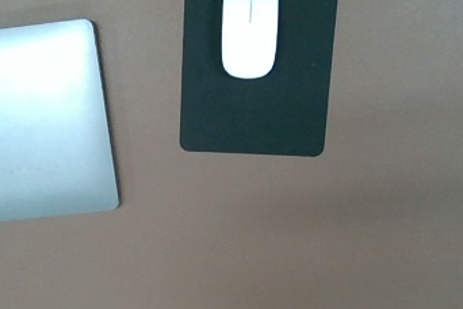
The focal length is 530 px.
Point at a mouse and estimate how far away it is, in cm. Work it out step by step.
Location: (248, 30)
Edges: (222, 22), (276, 22)
Size in the image = 276 − 222 = 54 px
Actual size ≈ 5.7 cm
Depth = focal length × actual size ÷ size in the image = 530 × 5.7 ÷ 54 = 55.9 cm
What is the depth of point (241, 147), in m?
0.601
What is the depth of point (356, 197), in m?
0.614
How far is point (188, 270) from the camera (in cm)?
63.6
